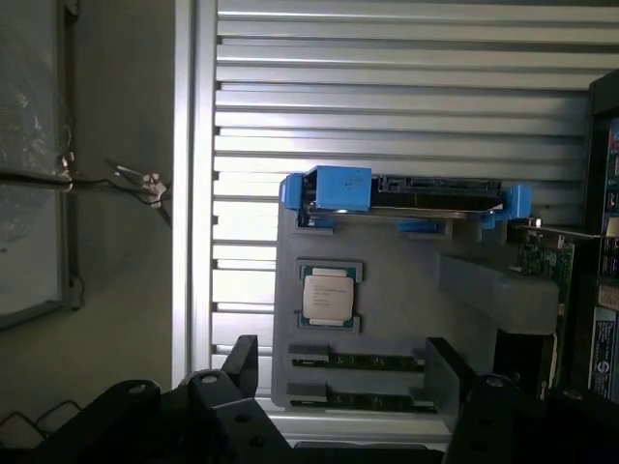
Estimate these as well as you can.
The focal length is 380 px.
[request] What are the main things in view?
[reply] A processor chip, memory sticks, a grey holder, blue-ended computer parts, a slatted surface and black gripper fingers
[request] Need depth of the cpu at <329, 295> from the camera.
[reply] Around 32.4 centimeters
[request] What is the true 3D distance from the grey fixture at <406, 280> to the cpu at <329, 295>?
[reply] Around 7.1 centimeters
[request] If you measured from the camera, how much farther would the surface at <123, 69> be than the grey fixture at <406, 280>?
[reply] Around 80.2 centimeters
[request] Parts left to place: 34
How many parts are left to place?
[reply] 34 parts
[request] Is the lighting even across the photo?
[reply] No, bright in the middle and dim towards the edges
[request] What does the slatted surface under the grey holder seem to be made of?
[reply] Metal, probably aluminium
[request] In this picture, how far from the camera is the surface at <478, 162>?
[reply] Around 33.7 centimeters
